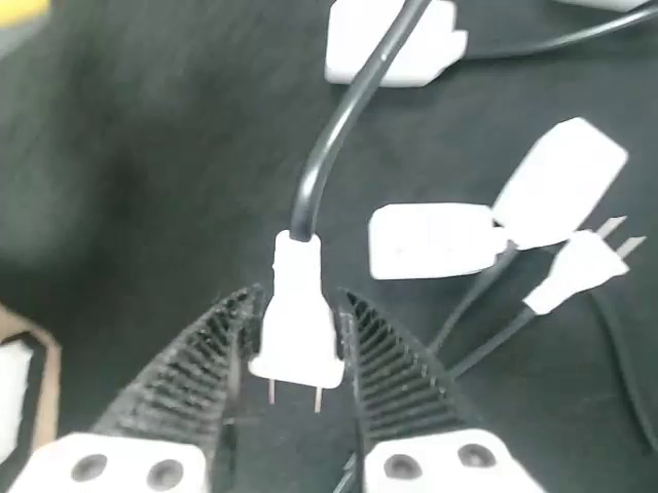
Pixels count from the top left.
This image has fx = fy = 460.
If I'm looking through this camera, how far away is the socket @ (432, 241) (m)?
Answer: About 0.190 m.
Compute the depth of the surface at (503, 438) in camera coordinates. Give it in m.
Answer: About 0.213 m.
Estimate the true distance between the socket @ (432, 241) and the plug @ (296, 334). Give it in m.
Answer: About 0.089 m.
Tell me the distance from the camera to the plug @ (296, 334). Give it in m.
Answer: About 0.120 m.
